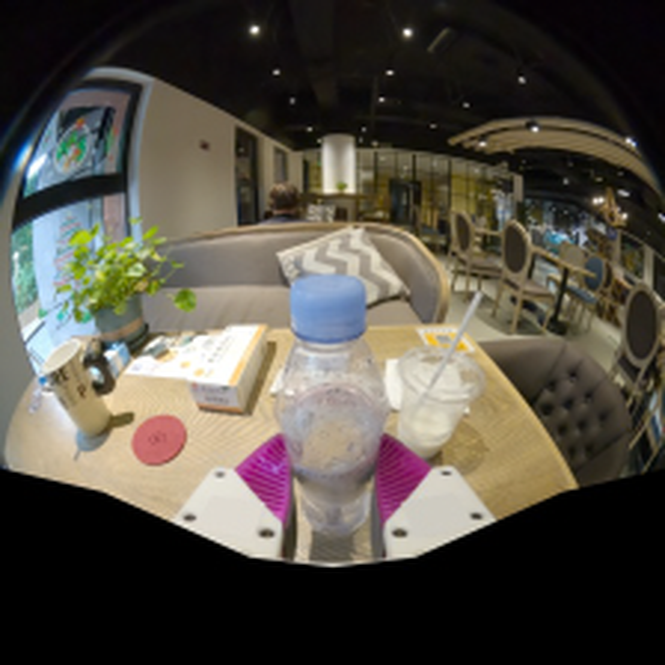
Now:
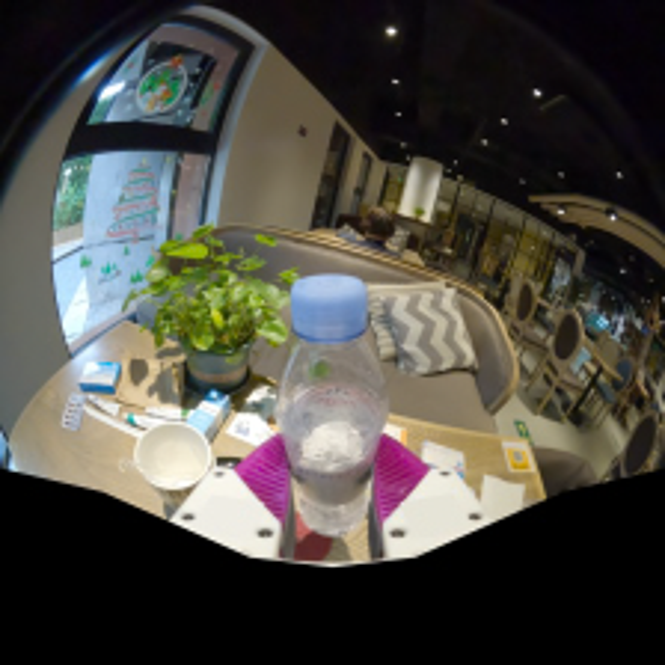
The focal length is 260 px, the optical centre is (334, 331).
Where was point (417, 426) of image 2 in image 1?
hidden
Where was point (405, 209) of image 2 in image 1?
[328, 187]
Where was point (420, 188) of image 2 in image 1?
[336, 164]
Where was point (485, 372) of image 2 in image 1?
[417, 294]
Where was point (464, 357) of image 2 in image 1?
[389, 286]
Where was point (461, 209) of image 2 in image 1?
[386, 173]
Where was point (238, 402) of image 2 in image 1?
[138, 351]
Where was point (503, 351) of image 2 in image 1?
[426, 266]
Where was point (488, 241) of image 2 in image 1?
[424, 197]
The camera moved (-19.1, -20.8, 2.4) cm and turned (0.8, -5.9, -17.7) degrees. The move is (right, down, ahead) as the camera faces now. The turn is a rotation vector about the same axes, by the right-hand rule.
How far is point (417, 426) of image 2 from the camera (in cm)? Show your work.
In image 1: hidden, so can't triangulate
Estimated depth ≈ 50.5 cm
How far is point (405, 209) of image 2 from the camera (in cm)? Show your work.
In image 1: (328, 187)
Lens distortion: too large to triangulate
Estimated depth ≈ 446.5 cm
